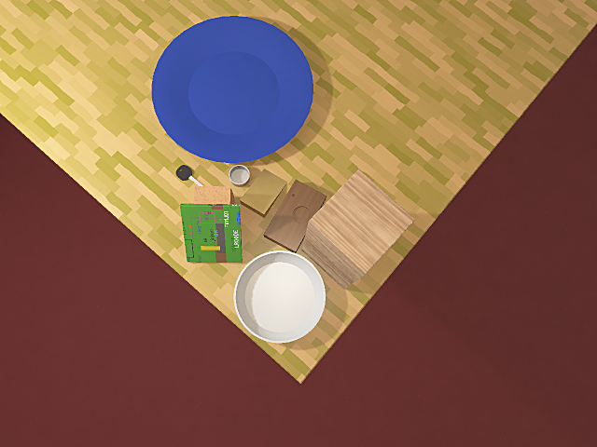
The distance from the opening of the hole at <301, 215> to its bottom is 0.3 centimetres.
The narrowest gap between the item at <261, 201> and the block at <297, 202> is 1.2 centimetres.
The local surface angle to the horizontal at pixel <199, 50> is 18 degrees.
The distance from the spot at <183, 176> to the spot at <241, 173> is 9.3 centimetres.
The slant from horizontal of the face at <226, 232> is 46 degrees.
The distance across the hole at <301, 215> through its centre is 2.8 centimetres.
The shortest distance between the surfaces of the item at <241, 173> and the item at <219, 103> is 0.6 centimetres.
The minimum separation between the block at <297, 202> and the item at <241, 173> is 6.6 centimetres.
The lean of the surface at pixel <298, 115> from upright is 69 degrees.
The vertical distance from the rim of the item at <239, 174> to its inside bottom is 1.4 centimetres.
